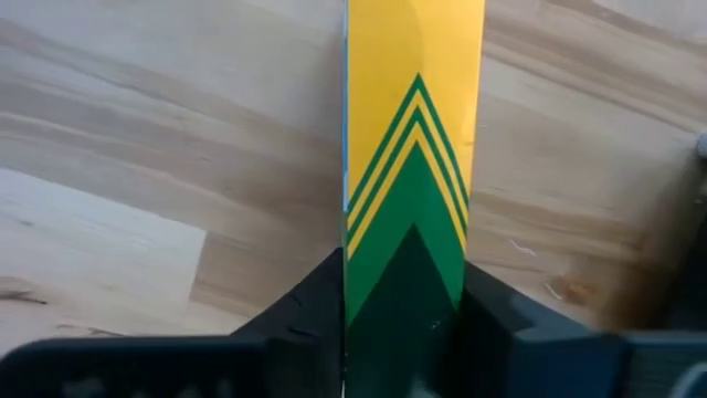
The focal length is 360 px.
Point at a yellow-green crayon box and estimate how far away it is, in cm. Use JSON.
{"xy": [413, 38], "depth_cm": 6.3}
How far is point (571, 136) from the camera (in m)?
0.145
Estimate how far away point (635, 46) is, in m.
0.139
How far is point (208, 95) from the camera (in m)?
0.138
